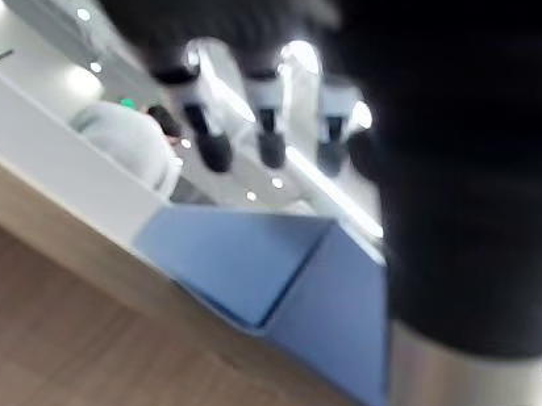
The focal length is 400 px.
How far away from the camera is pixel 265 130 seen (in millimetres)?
167

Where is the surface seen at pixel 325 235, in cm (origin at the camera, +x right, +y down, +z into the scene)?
(1.8, 1.1, 13.0)

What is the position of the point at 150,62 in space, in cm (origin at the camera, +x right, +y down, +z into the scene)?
(-2.6, -3.1, 9.7)

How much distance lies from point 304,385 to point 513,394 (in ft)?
0.373

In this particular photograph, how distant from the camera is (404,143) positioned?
49 mm

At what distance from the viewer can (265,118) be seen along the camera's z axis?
6.44 inches

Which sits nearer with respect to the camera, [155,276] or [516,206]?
[516,206]

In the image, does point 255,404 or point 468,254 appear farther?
point 255,404

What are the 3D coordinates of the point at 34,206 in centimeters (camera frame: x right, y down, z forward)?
(-7.1, 0.2, 13.5)

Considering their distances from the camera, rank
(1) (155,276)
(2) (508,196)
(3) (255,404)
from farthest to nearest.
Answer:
(3) (255,404), (1) (155,276), (2) (508,196)

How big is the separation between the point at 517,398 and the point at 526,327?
0.049 ft

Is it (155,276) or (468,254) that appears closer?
(468,254)

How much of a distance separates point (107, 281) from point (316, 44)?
11.0cm

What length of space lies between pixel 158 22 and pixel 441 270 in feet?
0.206

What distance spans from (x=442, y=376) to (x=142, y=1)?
7.8 cm

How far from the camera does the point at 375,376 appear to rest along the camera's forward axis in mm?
144

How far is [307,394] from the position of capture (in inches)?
6.24

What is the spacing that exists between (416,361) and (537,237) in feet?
0.092

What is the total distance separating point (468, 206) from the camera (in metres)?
0.047

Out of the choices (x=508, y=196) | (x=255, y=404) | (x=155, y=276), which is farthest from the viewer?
(x=255, y=404)

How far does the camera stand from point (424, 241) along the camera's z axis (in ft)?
0.171

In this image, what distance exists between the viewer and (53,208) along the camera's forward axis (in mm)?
136

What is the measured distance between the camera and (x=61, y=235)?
0.138 m
